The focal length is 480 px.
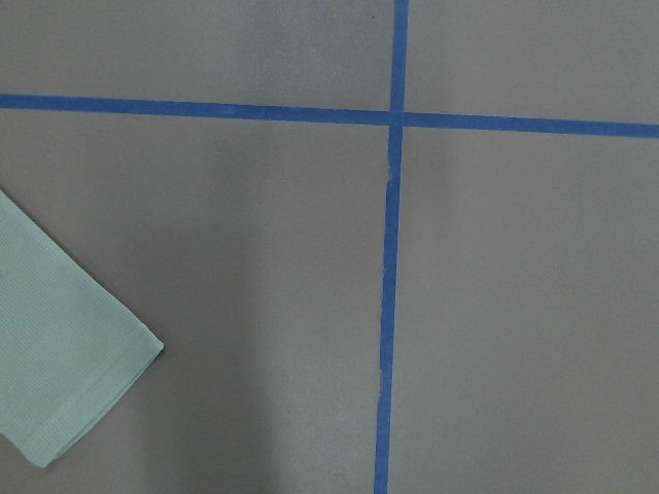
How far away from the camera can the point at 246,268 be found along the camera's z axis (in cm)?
34.1

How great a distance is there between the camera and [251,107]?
1.111ft

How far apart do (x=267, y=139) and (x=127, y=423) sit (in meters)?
0.227

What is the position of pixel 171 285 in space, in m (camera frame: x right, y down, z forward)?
(-0.113, 0.029, 0.339)

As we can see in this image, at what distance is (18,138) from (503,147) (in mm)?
345

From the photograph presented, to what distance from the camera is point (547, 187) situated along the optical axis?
0.349 metres

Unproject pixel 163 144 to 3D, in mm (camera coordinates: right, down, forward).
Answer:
(-118, -71, 337)

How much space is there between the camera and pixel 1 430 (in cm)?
33.6

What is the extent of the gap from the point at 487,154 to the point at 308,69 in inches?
5.64

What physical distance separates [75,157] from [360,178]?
202 millimetres

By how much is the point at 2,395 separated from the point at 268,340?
191 mm

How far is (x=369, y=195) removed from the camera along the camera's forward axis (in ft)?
1.128

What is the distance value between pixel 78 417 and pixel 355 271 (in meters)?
0.223

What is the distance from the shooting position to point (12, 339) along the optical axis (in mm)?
335

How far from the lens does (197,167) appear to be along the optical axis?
0.338 m

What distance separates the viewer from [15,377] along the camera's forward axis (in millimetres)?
336

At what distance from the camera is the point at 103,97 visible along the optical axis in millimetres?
334

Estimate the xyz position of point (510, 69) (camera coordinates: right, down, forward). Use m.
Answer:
(0.130, -0.128, 0.346)
